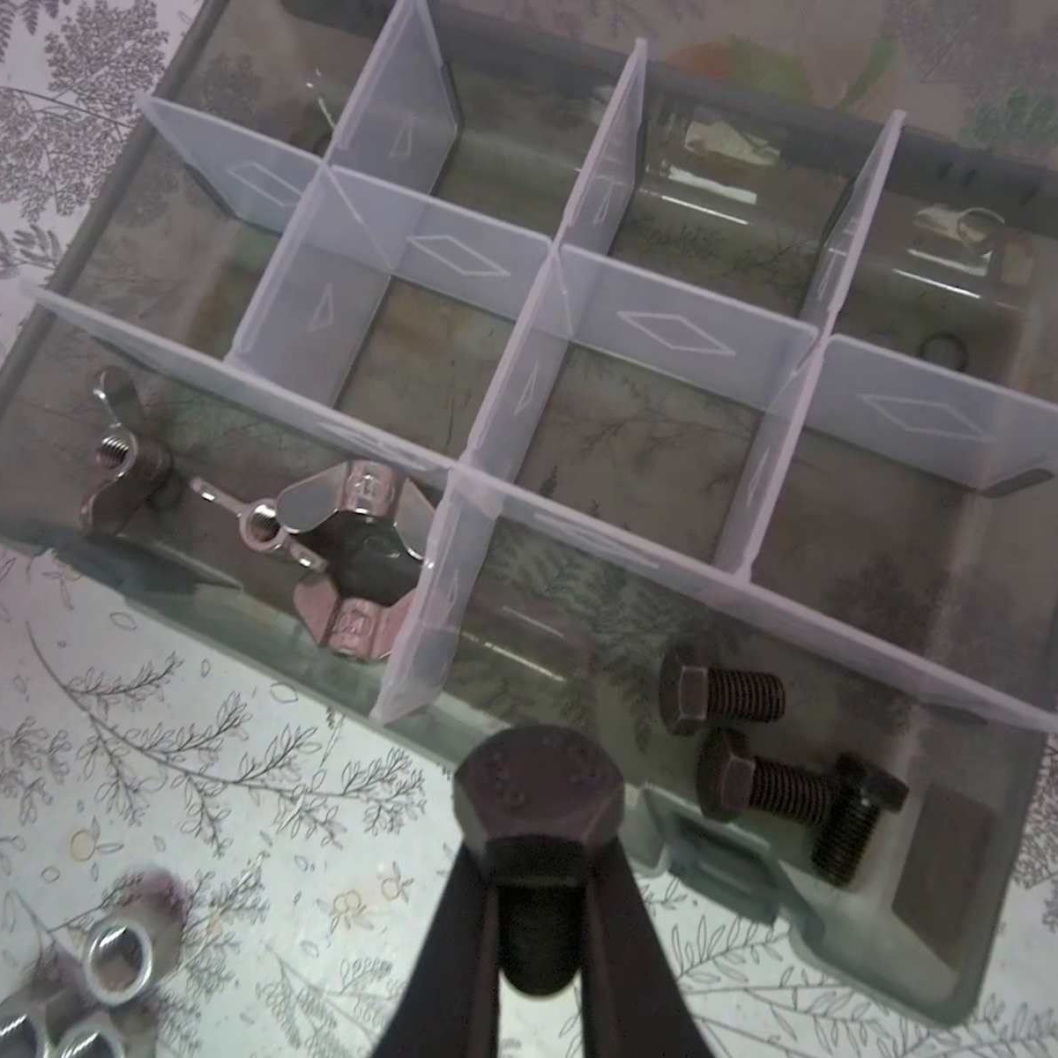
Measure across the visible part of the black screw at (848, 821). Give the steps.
Physical size ≈ 3.3 cm
Edges: (821, 874), (878, 767)
Size in the image = sqrt((878 - 821)^2 + (874 - 767)^2) = 121 px
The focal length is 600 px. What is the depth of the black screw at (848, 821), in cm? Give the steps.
Distance = focal length * physical size / size in the image = 600 * 3.3 / 121 = 16.4 cm
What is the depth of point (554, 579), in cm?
20.0
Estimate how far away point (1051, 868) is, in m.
0.171
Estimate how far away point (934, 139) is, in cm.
16.4
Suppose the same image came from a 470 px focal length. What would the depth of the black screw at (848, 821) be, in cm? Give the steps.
Distance = focal length * physical size / size in the image = 470 * 3.3 / 121 = 12.8 cm
